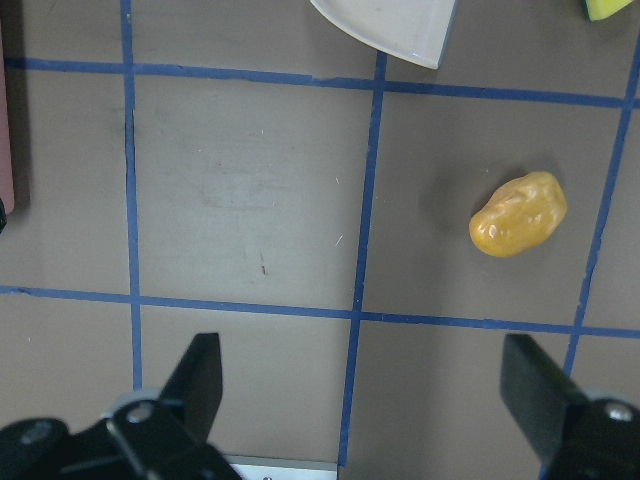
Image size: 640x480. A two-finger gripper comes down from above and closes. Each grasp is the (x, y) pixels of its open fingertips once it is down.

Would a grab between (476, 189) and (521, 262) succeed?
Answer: Yes

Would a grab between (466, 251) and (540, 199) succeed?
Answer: No

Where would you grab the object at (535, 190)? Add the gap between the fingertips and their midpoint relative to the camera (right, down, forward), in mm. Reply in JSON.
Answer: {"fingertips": [[477, 196], [535, 250]], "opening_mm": 84, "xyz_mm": [184, -15, 467]}

